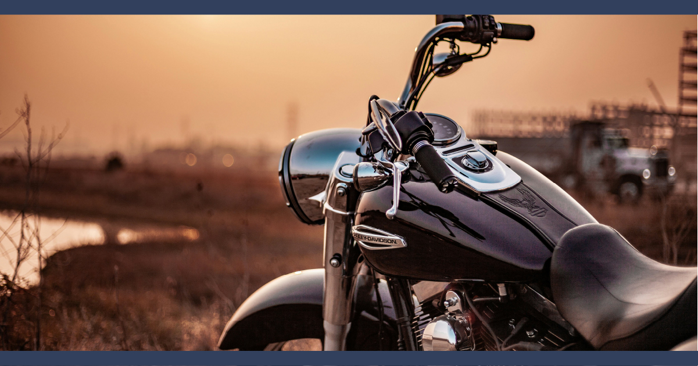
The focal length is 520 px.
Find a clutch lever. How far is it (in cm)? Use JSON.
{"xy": [396, 183], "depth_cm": 110.3}
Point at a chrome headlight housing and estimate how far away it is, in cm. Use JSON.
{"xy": [312, 168], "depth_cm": 142.6}
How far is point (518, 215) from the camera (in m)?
1.09
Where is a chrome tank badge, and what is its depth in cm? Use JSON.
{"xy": [376, 237], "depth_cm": 118.7}
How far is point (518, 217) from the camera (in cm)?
109.1
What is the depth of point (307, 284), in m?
1.53
